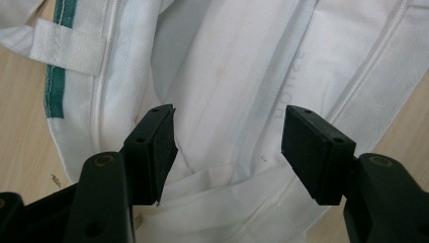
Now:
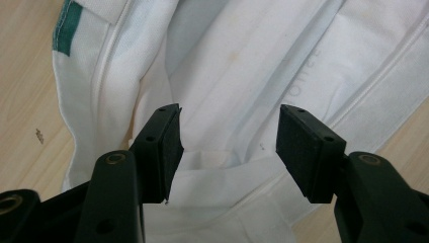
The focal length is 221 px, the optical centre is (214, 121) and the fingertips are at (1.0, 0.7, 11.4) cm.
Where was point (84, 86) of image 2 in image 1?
[84, 141]
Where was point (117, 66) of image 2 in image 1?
[111, 112]
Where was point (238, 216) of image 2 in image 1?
[252, 230]
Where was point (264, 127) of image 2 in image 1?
[263, 138]
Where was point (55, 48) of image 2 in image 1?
[48, 115]
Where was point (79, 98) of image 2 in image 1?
[81, 154]
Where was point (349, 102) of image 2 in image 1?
[342, 98]
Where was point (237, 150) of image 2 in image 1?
[241, 163]
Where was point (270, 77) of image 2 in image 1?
[260, 85]
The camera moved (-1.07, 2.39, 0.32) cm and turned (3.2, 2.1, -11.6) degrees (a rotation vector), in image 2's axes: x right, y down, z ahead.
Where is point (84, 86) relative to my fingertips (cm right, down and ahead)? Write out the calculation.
Same point in image 1: (84, 141)
Lens distortion: small
With the camera's turn undone = (84, 141) rotated by (-3.2, -2.1, 11.6) degrees = (70, 126)
Parallax in y = 126 - 86 = 40 px
Pixels from centre = 126 - 121 = 5 px
Depth = (focal length * move down - pixels from centre * move ahead) / parallax = (221 * 2.39 - 5 * 0.32) / 40 = (528.19 - 1.6) / 40 = 526.59 / 40 = 13.2 cm
Right of the camera = (x - centre x) * depth / focal length = (84 - 214) * 13.2 / 221 = -7.8 cm
Down from the camera = (y - centre y) * depth / focal length = (86 - 121) * 13.2 / 221 = -2.1 cm
Offset = (right, down, depth) - fingertips = (-7.8, -2.1, 13.2) - (1.0, 0.7, 11.4) = (-8.8, -2.8, 1.8) cm
Between the fingers? no
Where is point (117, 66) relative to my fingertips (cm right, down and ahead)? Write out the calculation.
Same point in image 1: (111, 112)
Lens distortion: small
With the camera's turn undone = (111, 112) rotated by (-3.2, -2.1, 11.6) degrees = (104, 103)
Parallax in y = 103 - 66 = 37 px
Pixels from centre = 103 - 121 = -18 px
Depth = (focal length * move down - pixels from centre * move ahead) / parallax = (221 * 2.39 - (-18) * 0.32) / 37 = (528.19 - (-5.76)) / 37 = 533.95 / 37 = 14.4 cm
Right of the camera = (x - centre x) * depth / focal length = (117 - 214) * 14.4 / 221 = -6.3 cm
Down from the camera = (y - centre y) * depth / focal length = (66 - 121) * 14.4 / 221 = -3.6 cm
Offset = (right, down, depth) - fingertips = (-6.3, -3.6, 14.4) - (1.0, 0.7, 11.4) = (-7.3, -4.3, 3.0) cm
Between the fingers? no
